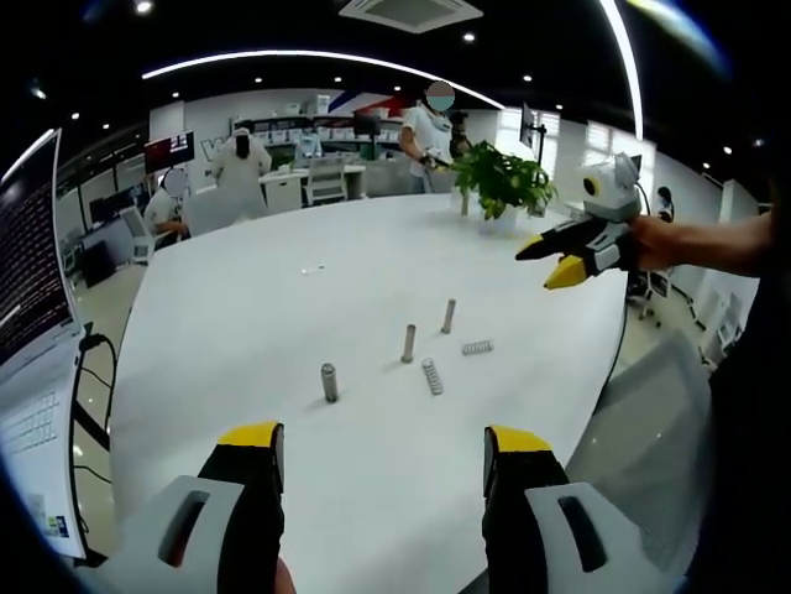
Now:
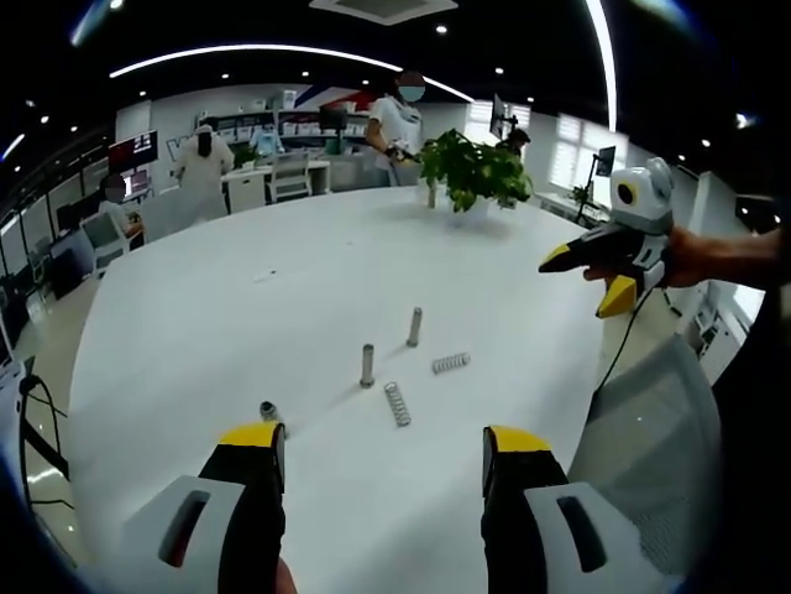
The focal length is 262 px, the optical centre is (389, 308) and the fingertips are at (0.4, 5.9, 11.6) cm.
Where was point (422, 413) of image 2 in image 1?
[454, 387]
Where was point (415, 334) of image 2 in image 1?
[449, 323]
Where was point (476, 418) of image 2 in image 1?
[499, 397]
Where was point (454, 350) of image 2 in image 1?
[481, 337]
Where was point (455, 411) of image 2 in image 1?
[481, 388]
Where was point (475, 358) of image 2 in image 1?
[499, 345]
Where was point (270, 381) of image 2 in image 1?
[322, 354]
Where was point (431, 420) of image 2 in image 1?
[462, 393]
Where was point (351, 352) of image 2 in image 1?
[393, 334]
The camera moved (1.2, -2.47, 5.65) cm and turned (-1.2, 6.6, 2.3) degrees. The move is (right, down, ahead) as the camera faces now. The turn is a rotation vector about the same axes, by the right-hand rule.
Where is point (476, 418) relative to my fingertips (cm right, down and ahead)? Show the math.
Match in image 1: (499, 397)
Lens distortion: too large to triangulate
Depth by eye ≈ 26.3 cm
Right of the camera ≈ 9.7 cm
Down from the camera ≈ 12.4 cm
From the fingertips = (right, down, depth) − fingertips = (9.7, 12.4, 26.3) − (0.4, 5.9, 11.6) = (9.3, 6.5, 14.7) cm
Between the fingers? no
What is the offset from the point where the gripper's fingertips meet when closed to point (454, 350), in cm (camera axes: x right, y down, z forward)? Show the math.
Match in image 1: (481, 337)
Lens distortion: small
Without the rotation = (481, 337) rotated by (1.2, -6.6, -2.3) degrees = (449, 328)
Disparity in y = 328 − 350 = -22 px
Pixels from centre = 328 − 308 = 20 px
Depth = (focal length × move down − pixels from centre × move ahead) ÷ disparity = (262 × (-2.47) − 20 × 5.65) ÷ (-22) = (-647.14 − 113) ÷ (-22) = -760.14 ÷ (-22) = 34.6 cm
Right of the camera ≈ 8.8 cm
Down from the camera ≈ 5.8 cm
From the fingertips = (right, down, depth) − fingertips = (8.8, 5.8, 34.6) − (0.4, 5.9, 11.6) = (8.4, -0.1, 23.0) cm
Between the fingers? no
